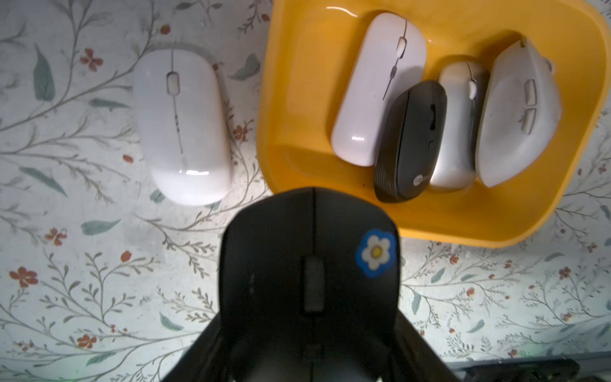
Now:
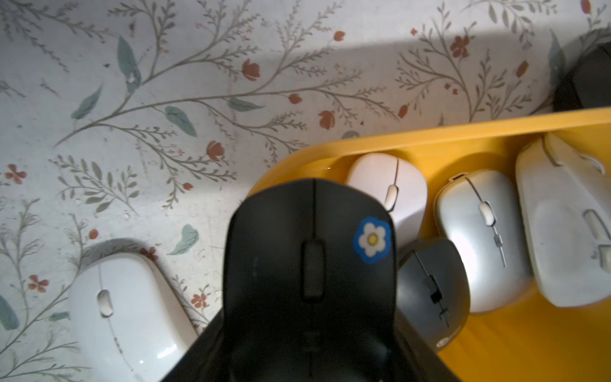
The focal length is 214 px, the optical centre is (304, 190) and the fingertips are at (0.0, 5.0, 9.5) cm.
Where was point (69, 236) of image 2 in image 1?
[141, 22]
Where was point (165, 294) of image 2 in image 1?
[221, 107]
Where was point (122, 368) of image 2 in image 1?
[175, 148]
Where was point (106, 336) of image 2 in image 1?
[169, 111]
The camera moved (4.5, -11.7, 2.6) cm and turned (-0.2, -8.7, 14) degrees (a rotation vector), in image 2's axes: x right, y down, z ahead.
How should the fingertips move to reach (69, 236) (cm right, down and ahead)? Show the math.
In image 1: (141, 22)
Lens distortion: small, but non-square pixels can throw off triangulation
Depth by eye ≈ 14.9 cm
Right of the camera ≈ -16.4 cm
Down from the camera ≈ 3.0 cm
From the fingertips = (right, down, depth) - fingertips = (-16.4, 3.0, 14.9) - (0.0, 5.0, 9.5) = (-16.4, -2.0, 5.4) cm
Between the fingers? no
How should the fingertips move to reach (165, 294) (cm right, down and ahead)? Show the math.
In image 1: (221, 107)
Lens distortion: small
With the camera's turn undone = (221, 107) rotated by (0.2, 8.7, -14) degrees = (240, 128)
Disparity in y = 128 - 294 = -166 px
Pixels from centre = 128 - 190 = -62 px
Depth = (focal length × move down - pixels from centre × move ahead) / disparity = (214 × (-11.7) - (-62) × 2.6) / (-166) = (-2503.8 - (-161.2)) / (-166) = -2342.6 / (-166) = 14.1 cm
Right of the camera ≈ -9.2 cm
Down from the camera ≈ 6.4 cm
From the fingertips = (right, down, depth) - fingertips = (-9.2, 6.4, 14.1) - (0.0, 5.0, 9.5) = (-9.2, 1.4, 4.6) cm
Between the fingers? no
